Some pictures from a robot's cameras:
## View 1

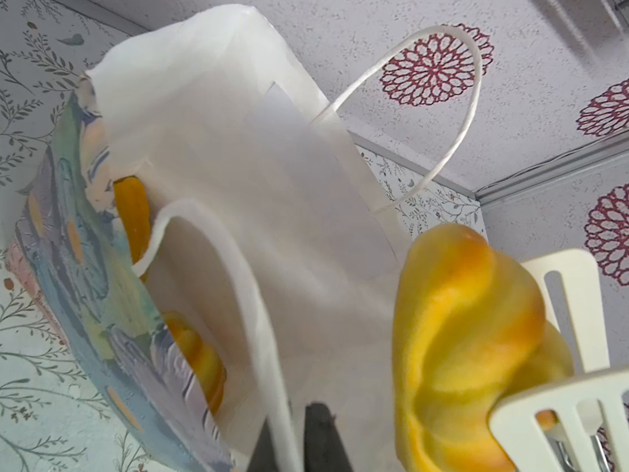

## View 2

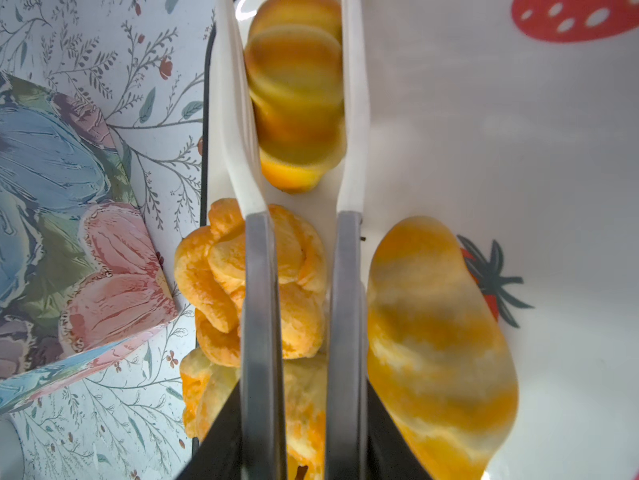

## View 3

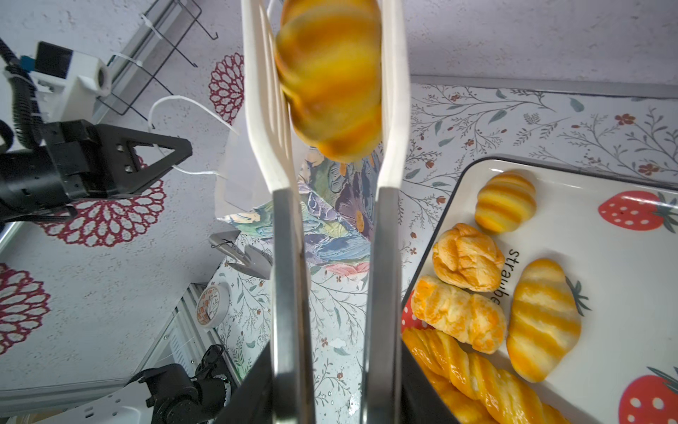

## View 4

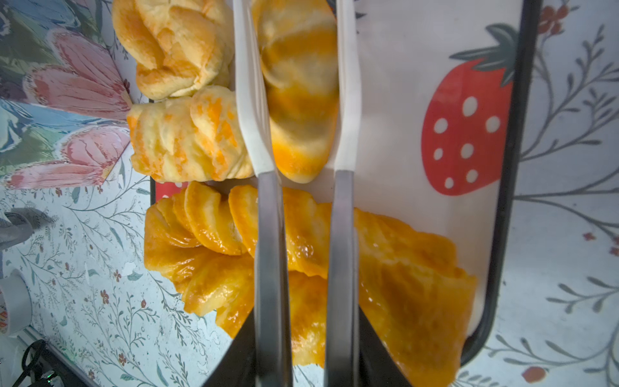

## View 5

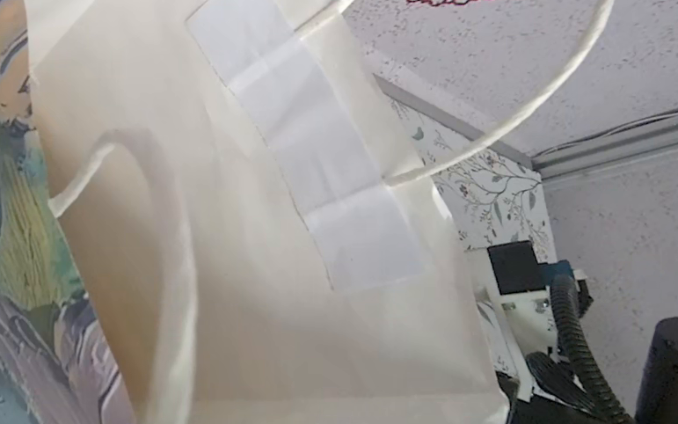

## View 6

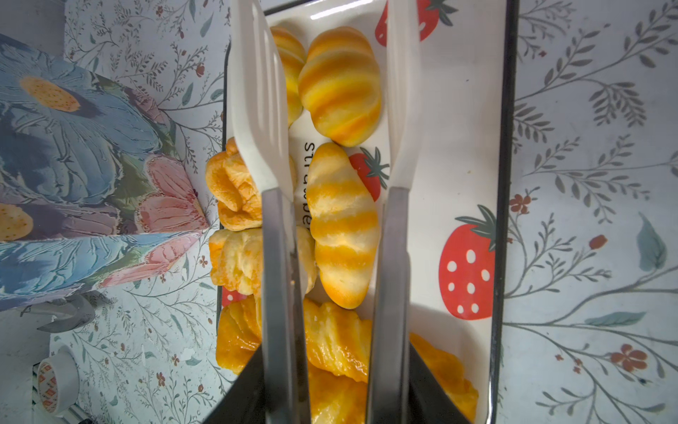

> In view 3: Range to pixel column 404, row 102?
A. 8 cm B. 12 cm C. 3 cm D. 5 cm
A
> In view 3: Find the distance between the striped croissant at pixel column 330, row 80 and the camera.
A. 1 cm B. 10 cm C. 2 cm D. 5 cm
B
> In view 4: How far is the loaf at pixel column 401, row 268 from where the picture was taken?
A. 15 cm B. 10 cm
B
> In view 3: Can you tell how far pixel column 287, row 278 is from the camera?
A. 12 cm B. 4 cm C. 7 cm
C
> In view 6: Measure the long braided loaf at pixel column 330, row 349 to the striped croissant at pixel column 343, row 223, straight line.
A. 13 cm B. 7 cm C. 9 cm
C
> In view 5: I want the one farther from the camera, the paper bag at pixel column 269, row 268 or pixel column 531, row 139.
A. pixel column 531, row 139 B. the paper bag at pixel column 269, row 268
A
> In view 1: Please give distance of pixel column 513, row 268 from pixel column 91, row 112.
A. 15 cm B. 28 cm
A
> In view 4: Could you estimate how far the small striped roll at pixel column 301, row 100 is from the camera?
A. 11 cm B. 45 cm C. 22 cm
A
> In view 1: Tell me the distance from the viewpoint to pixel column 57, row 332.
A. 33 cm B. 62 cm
A
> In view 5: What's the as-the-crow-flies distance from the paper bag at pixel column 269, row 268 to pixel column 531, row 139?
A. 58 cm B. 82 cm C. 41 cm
B
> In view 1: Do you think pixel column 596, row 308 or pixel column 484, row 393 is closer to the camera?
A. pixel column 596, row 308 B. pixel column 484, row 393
B
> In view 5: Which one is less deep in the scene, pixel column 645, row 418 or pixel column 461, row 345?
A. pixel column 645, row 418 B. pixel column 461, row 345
B
